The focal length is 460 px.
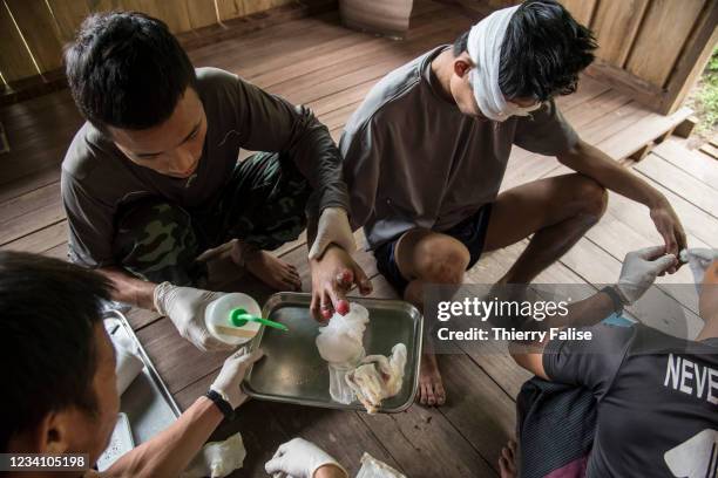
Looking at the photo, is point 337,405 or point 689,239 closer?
point 337,405

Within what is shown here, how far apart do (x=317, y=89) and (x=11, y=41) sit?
1.47 m

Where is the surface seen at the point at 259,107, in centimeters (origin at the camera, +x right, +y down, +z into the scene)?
(-27, -36, 126)

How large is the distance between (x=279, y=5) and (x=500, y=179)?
2.30 metres

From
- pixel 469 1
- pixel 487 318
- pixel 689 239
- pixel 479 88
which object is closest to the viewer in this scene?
pixel 479 88

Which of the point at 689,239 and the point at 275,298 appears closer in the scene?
the point at 275,298

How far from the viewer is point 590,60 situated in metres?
1.01

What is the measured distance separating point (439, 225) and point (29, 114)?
208cm

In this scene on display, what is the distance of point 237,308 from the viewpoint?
107cm

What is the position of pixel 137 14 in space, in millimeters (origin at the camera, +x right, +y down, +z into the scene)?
(-429, -435, 895)

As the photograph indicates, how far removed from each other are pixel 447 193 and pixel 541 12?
1.80ft

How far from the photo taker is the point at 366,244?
64.6 inches

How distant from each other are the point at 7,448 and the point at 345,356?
0.76m

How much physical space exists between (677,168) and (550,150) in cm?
126

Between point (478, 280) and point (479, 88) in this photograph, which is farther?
point (478, 280)

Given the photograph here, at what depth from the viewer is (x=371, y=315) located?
1352mm

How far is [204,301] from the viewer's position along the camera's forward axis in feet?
3.72

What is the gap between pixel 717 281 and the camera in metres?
0.99

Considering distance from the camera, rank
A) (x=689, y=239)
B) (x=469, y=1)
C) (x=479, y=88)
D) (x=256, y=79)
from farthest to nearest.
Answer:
(x=469, y=1) > (x=256, y=79) > (x=689, y=239) > (x=479, y=88)

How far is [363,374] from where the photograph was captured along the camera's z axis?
1.18 meters

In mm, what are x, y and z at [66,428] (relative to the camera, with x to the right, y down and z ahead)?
(-409, 265, 645)

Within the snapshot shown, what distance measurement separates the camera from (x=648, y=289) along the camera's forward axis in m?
1.54

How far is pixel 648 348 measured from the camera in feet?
2.91
